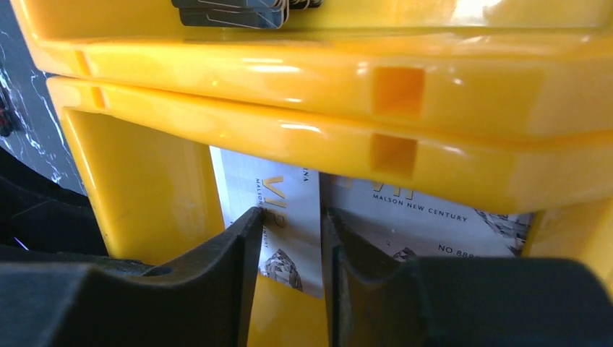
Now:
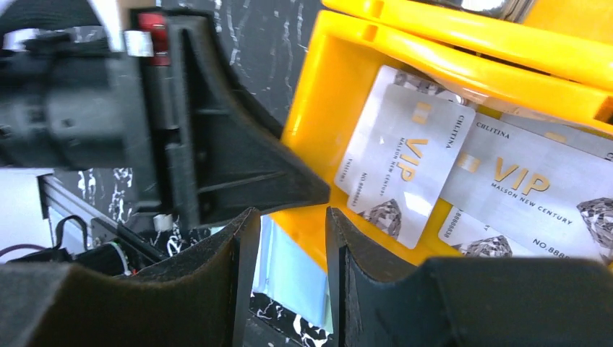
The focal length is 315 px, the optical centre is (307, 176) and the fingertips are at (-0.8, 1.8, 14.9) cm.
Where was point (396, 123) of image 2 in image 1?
[243, 163]
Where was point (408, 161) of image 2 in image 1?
[274, 204]
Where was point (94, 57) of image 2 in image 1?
out of view
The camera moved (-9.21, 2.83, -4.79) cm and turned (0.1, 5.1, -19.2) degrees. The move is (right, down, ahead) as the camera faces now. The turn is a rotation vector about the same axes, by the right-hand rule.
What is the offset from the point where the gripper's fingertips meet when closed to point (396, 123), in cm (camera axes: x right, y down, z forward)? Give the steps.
Same point in image 1: (243, 163)
Lens distortion: small
Without the rotation = (243, 163) rotated by (-0.1, -5.1, 19.2) degrees = (222, 138)
Shift in x = 222 - 396 = -174 px
Pixels from centre = 222 - 307 = -85 px
Depth = (focal length × move right - pixels from centre × move ahead) / shift = (315 × (-9.21) - (-85) × (-4.79)) / (-174) = (-2901.15 - 407.15) / (-174) = -3308.3 / (-174) = 19.0 cm
Right of the camera = (x - centre x) × depth / focal length = (396 - 307) × 19.0 / 315 = 5.4 cm
Down from the camera = (y - centre y) × depth / focal length = (123 - 176) × 19.0 / 315 = -3.2 cm
From the fingertips = (right, down, depth) - fingertips = (5.4, -3.2, 19.0) - (-0.8, 1.8, 14.9) = (6.2, -5.0, 4.1) cm
Would the fingertips close on that exact spot? no
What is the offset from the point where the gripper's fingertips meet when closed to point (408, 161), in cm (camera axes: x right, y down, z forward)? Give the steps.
Same point in image 1: (274, 204)
Lens distortion: small
Without the rotation = (274, 204) rotated by (-0.1, -5.1, 19.2) degrees = (238, 188)
Shift in x = 238 - 408 = -170 px
Pixels from centre = 238 - 307 = -69 px
Depth = (focal length × move right - pixels from centre × move ahead) / shift = (315 × (-9.21) - (-69) × (-4.79)) / (-170) = (-2901.15 - 330.51) / (-170) = -3231.66 / (-170) = 19.0 cm
Right of the camera = (x - centre x) × depth / focal length = (408 - 307) × 19.0 / 315 = 6.1 cm
Down from the camera = (y - centre y) × depth / focal length = (161 - 176) × 19.0 / 315 = -0.9 cm
From the fingertips = (right, down, depth) - fingertips = (6.1, -0.9, 19.0) - (-0.8, 1.8, 14.9) = (6.9, -2.7, 4.1) cm
Would the fingertips close on that exact spot? no
